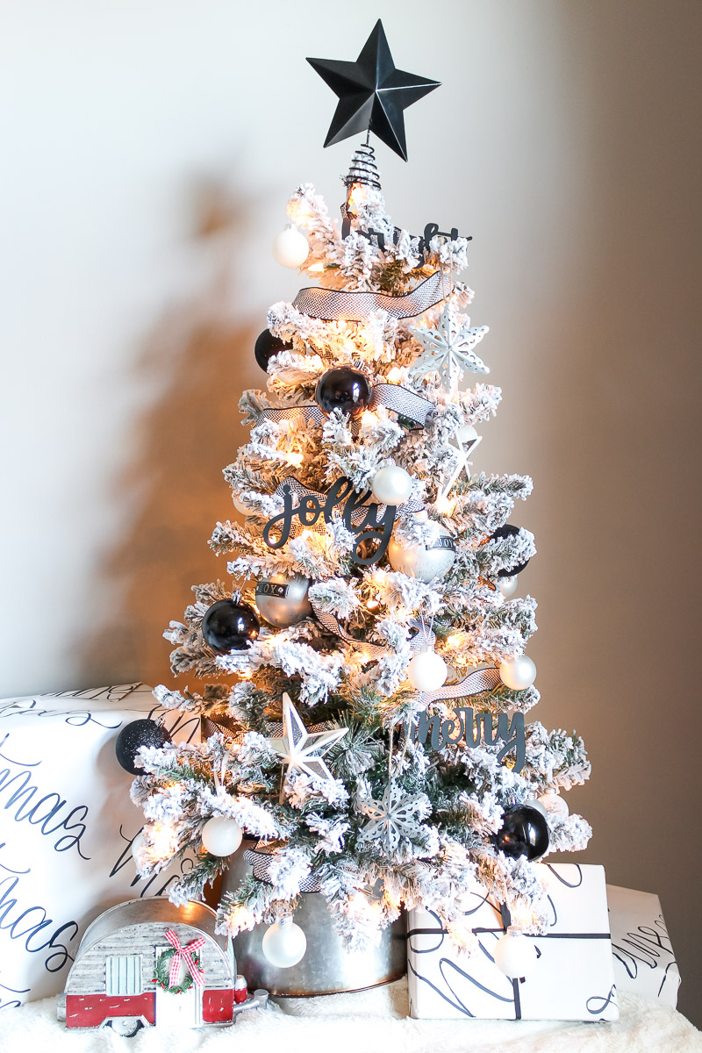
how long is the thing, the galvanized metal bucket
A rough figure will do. 9 inches.
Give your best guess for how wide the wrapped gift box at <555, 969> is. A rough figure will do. 9 inches.
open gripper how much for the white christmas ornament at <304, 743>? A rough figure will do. 4 inches.
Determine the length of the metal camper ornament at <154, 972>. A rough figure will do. 9 inches.
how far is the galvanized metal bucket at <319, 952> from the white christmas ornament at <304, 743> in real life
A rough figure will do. 11 inches.
